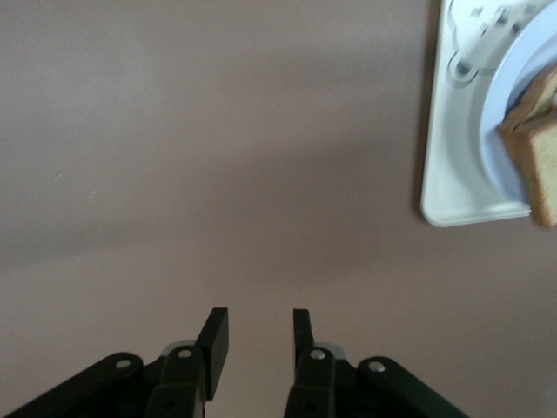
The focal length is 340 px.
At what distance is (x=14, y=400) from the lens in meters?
0.40

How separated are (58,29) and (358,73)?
267 millimetres

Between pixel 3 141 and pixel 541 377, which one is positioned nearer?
pixel 3 141

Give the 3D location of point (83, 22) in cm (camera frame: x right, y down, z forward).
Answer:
(-16.5, -15.9, 27.9)

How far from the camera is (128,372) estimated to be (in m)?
0.11

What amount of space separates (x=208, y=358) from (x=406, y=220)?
0.33 meters

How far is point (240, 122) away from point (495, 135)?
26.3 centimetres

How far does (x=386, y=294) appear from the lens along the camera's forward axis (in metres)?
0.44

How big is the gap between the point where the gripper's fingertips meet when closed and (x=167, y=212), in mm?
224

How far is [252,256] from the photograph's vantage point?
38.5 cm

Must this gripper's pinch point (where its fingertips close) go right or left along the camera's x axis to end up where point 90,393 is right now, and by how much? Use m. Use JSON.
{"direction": "left", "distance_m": 0.044}

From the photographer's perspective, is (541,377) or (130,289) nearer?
(130,289)

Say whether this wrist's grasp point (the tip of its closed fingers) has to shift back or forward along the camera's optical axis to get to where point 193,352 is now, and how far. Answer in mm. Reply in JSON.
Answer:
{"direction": "back", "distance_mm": 45}

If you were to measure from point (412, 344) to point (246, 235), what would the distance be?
0.30 m

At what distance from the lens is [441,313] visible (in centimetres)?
46.6

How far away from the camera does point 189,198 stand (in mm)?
348

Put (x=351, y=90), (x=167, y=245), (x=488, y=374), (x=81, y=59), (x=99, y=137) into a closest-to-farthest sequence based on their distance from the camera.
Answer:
(x=81, y=59) < (x=99, y=137) < (x=351, y=90) < (x=167, y=245) < (x=488, y=374)

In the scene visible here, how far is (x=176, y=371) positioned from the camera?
0.353 feet

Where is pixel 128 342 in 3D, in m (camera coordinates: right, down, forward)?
(-0.182, 0.154, 0.398)

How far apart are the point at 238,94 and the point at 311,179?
114mm

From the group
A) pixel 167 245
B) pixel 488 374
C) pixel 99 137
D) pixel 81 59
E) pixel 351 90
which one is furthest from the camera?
pixel 488 374

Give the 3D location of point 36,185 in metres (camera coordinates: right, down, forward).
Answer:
(-0.233, -0.026, 0.319)

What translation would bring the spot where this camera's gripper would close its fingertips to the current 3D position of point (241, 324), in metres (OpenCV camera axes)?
(-0.039, 0.075, 0.252)

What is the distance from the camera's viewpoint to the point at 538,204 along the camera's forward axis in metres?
0.35

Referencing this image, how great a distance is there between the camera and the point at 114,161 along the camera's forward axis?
32.3 cm

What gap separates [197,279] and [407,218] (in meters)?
0.26

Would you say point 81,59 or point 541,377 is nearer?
point 81,59
